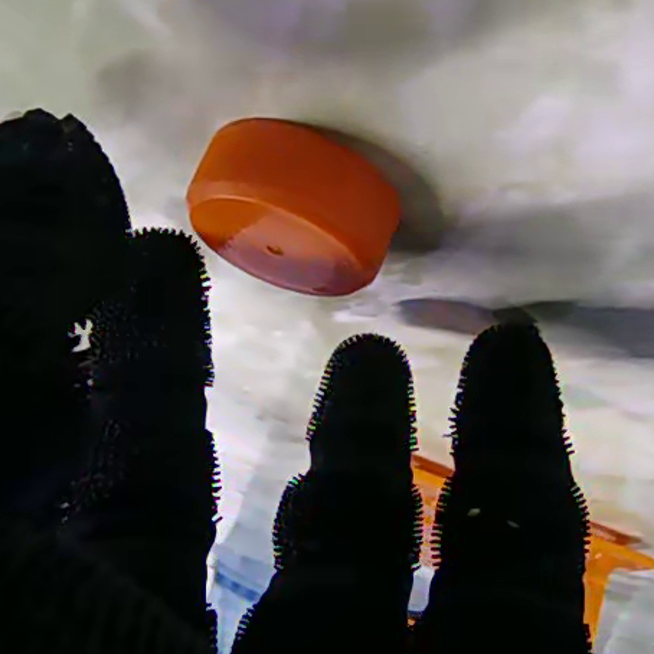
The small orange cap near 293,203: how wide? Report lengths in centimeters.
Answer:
3.2 cm
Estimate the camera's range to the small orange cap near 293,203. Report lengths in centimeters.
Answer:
11.8 cm
